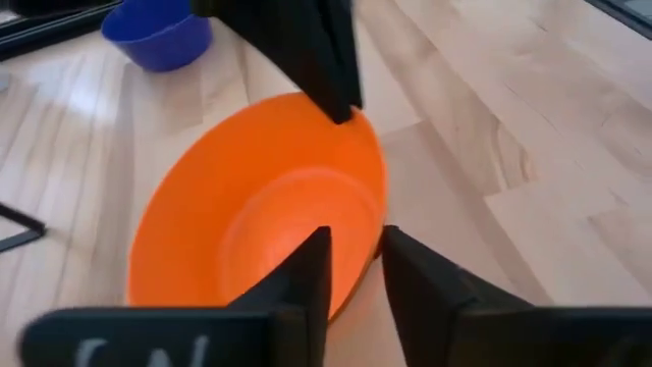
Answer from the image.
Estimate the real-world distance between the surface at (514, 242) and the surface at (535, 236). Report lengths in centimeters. Roughly 1.3 centimeters.
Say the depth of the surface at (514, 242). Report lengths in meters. About 0.199 meters.
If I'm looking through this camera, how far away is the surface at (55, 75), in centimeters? The camera is 41.4 centimeters from the surface at (55, 75).
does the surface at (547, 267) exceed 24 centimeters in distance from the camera no
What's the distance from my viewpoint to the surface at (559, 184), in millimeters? Depth: 215 millimeters.
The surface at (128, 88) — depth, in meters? The surface at (128, 88) sits about 0.368 meters away.
